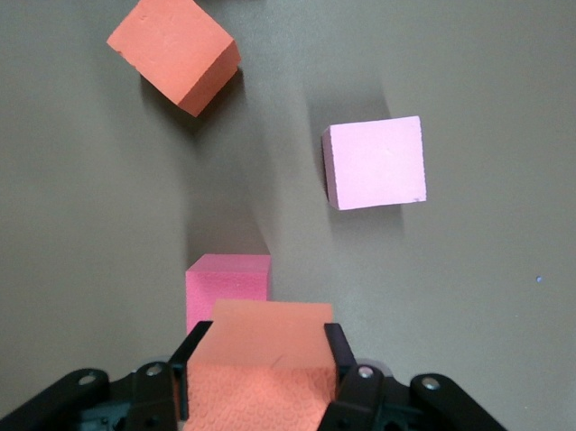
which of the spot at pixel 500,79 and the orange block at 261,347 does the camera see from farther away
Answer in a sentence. Of the spot at pixel 500,79 and the orange block at 261,347, the one with the larger depth is the spot at pixel 500,79.
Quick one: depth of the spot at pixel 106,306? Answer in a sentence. Relative to the camera, the spot at pixel 106,306 sits at a depth of 31.4cm.
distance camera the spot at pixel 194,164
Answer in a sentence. The photo places the spot at pixel 194,164 at a depth of 30.0cm.
